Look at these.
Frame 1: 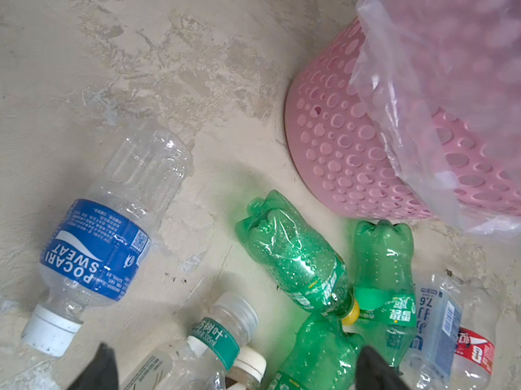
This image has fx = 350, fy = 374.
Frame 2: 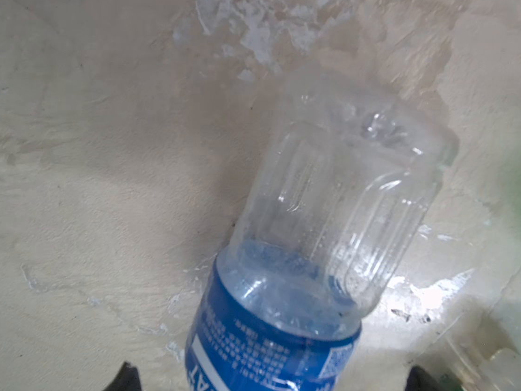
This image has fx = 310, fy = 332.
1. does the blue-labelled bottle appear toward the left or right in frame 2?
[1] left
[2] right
2
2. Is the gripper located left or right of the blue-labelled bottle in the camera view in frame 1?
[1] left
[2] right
2
